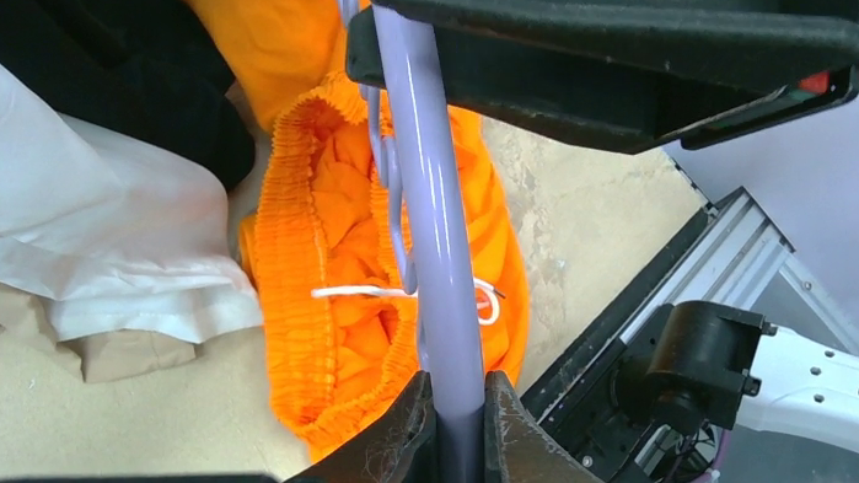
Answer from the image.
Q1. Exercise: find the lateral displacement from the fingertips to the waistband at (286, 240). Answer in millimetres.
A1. 139 mm to the left, approximately.

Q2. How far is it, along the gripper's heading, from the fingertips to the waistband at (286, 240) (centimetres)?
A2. 20.0 cm along the approach axis.

